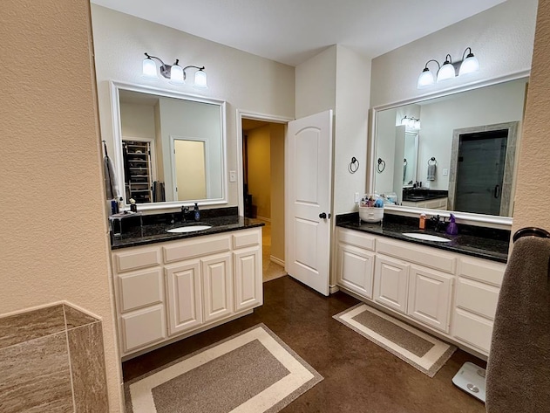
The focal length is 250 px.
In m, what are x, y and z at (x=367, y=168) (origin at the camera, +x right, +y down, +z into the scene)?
(1.10, -0.46, 2.97)

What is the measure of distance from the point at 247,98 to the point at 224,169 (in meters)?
0.85

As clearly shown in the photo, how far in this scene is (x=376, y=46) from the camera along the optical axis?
2567mm

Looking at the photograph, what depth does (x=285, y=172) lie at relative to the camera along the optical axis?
3.24 metres

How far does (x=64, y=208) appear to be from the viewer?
1.88 feet

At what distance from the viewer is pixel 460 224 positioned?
7.37 ft

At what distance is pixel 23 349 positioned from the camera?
1.80 feet

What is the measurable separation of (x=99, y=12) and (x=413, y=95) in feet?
9.32

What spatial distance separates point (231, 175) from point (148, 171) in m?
0.81

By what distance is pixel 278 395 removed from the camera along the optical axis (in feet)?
5.06

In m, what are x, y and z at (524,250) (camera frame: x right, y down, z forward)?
(0.58, 0.10, 0.58)

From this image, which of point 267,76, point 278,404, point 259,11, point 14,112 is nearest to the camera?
point 14,112

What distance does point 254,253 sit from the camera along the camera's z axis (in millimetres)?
2333

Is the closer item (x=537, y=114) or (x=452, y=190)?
(x=537, y=114)

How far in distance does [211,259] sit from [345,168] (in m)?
1.73

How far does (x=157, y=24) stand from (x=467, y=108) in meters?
2.83

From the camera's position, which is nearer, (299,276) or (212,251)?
(212,251)

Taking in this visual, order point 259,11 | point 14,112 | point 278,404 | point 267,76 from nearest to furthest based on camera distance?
1. point 14,112
2. point 278,404
3. point 259,11
4. point 267,76

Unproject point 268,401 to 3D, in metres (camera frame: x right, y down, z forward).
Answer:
(-0.04, 1.18, 1.51)

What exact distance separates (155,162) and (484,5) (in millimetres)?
3000

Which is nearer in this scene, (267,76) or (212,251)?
(212,251)

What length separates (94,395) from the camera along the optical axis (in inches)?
25.0

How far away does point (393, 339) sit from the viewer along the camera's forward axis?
2.07 metres
